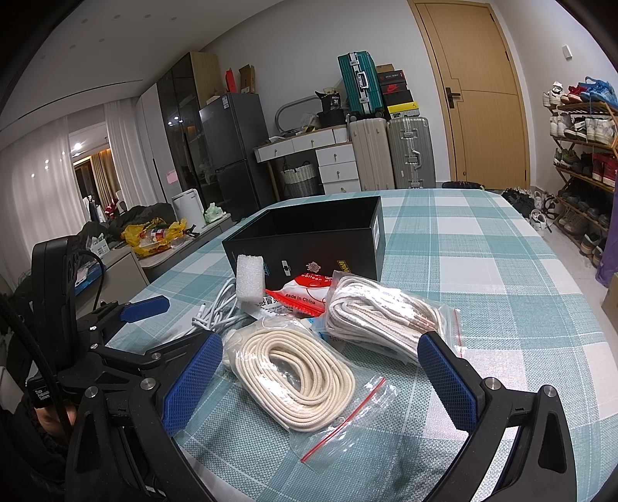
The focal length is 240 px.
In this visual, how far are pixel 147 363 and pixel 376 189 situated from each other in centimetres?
204.4

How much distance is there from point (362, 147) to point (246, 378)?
6.524 feet

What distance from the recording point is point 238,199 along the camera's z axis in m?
2.49

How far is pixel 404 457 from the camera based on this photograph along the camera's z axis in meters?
0.10

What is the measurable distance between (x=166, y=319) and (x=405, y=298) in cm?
30.5

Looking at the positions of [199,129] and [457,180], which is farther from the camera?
[199,129]

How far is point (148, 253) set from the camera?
95.6 cm

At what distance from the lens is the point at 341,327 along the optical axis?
0.16 meters

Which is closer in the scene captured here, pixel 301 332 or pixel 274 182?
pixel 301 332

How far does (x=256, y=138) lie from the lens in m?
2.23

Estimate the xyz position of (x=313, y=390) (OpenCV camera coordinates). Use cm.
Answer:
(-0.5, 7.7, 13.5)

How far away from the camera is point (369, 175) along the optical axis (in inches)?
73.91

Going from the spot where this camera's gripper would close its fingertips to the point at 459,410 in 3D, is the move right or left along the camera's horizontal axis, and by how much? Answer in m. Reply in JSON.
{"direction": "right", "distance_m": 0.049}

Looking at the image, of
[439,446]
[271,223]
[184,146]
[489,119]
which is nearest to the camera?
[439,446]

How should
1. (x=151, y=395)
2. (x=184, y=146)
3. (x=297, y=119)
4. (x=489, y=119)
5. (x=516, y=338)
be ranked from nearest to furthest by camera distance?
(x=151, y=395)
(x=516, y=338)
(x=489, y=119)
(x=297, y=119)
(x=184, y=146)

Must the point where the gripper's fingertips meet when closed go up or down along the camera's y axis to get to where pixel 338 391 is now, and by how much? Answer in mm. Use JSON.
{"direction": "down", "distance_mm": 41}

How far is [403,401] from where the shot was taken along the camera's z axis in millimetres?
132

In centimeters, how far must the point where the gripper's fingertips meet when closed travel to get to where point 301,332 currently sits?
2.8

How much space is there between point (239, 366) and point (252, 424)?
0.04 m

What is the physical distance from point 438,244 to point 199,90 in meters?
3.00

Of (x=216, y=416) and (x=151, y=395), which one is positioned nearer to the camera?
(x=151, y=395)

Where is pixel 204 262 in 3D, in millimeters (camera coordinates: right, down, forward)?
(-228, -10, 430)

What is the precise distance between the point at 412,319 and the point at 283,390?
0.10 metres

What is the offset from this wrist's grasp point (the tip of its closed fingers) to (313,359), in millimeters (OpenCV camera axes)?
(-5, 23, 16)

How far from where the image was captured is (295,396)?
130 millimetres

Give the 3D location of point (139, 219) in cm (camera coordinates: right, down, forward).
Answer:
(-155.0, -41.2, 156.5)

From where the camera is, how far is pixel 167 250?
0.95 m
